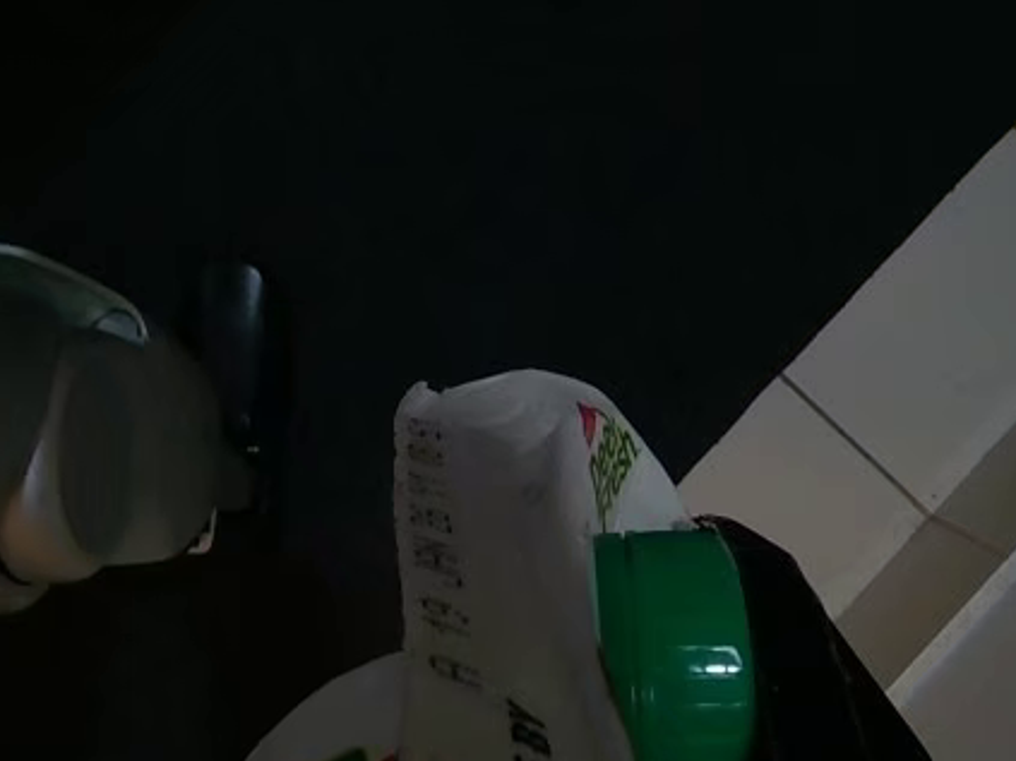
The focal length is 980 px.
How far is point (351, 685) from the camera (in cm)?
7.7
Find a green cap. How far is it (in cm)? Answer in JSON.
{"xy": [676, 678], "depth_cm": 7.0}
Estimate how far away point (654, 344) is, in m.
0.670
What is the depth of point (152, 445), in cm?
30.5
